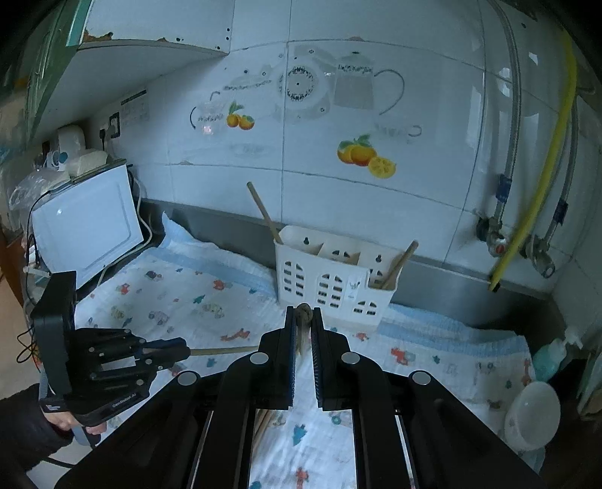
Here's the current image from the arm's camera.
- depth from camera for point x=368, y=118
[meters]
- Roughly 0.305 meters.
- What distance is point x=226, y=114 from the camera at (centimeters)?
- Roughly 37.9 centimeters.
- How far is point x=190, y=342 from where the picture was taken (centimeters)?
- Roughly 34.0 centimeters.
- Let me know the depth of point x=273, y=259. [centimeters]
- Roughly 49.0 centimeters.
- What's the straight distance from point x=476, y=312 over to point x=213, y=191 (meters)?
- Roughly 0.626 meters.
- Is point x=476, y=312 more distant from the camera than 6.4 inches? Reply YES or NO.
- YES.
